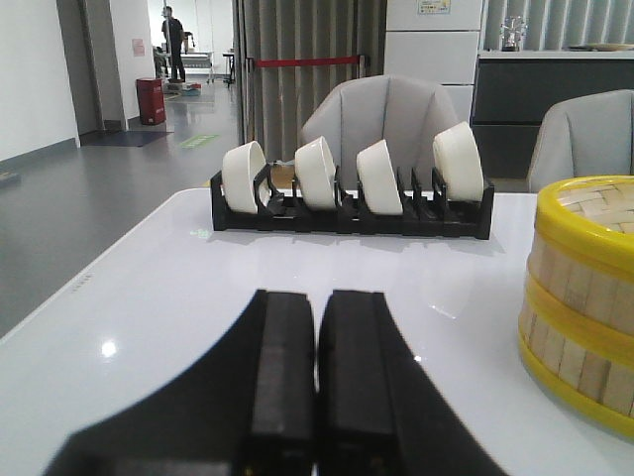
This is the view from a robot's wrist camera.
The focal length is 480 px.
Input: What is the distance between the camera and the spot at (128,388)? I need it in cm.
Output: Approximately 40.1 cm
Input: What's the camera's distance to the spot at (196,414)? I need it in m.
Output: Approximately 0.070 m
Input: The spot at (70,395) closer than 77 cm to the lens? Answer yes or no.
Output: Yes
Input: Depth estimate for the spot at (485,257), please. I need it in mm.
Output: Approximately 640 mm
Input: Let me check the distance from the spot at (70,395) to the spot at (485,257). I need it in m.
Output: Approximately 0.494 m
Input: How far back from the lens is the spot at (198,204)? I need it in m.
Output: Approximately 0.848 m
